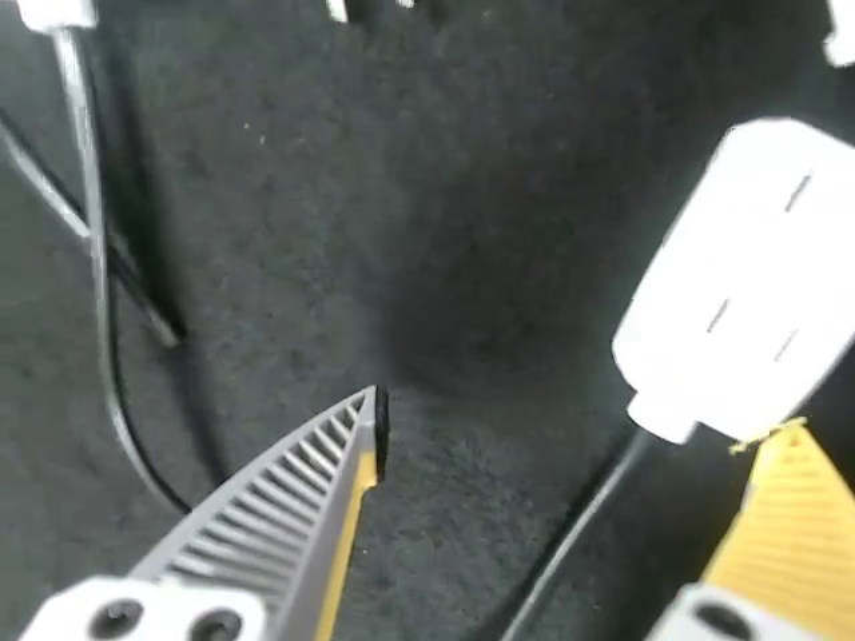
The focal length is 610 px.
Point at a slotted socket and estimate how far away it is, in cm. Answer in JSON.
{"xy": [742, 286], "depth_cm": 10.3}
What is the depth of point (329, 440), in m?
0.107
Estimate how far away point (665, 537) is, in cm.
13.2
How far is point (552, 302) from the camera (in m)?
0.124
